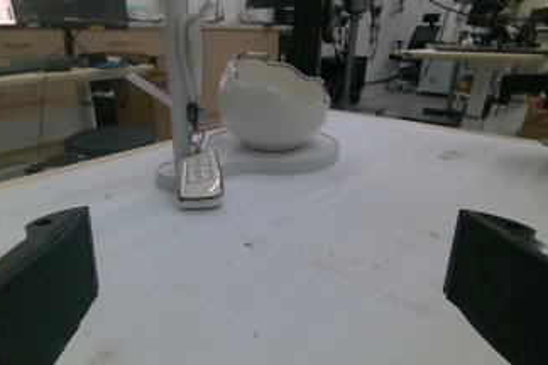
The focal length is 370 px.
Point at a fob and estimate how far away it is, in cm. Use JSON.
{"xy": [200, 173], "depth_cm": 35.0}
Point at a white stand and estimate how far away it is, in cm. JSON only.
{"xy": [244, 161], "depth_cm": 40.4}
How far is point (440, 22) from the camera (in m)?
4.580
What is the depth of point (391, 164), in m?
0.437
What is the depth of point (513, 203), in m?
0.341
